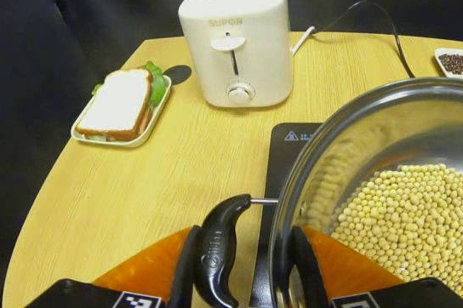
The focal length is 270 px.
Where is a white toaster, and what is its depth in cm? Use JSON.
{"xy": [233, 11], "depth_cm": 25.0}
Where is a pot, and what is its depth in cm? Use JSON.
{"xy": [418, 122], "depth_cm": 19.3}
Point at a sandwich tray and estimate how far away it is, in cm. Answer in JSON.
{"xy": [134, 143], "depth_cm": 30.0}
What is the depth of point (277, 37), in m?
0.279
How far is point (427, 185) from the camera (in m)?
0.189
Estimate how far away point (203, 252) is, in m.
0.116
